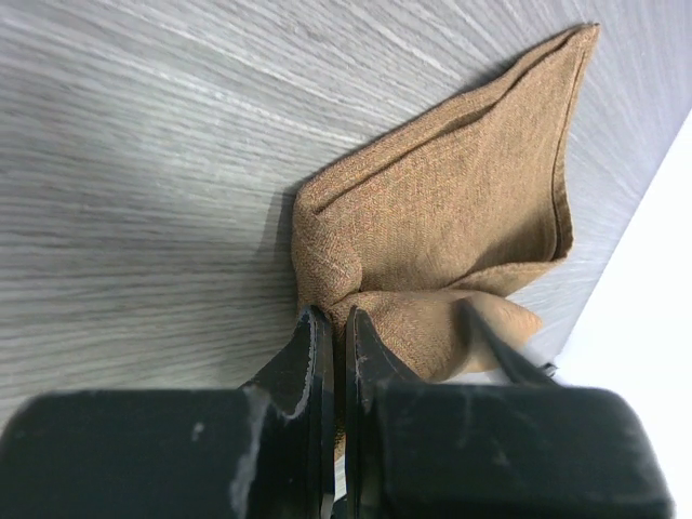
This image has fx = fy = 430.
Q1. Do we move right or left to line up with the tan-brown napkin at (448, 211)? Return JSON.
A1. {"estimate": "right"}

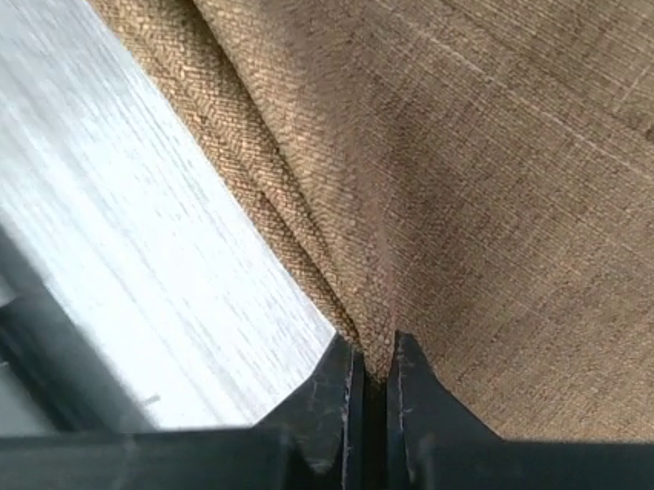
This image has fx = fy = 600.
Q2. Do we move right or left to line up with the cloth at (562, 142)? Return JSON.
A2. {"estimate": "right"}

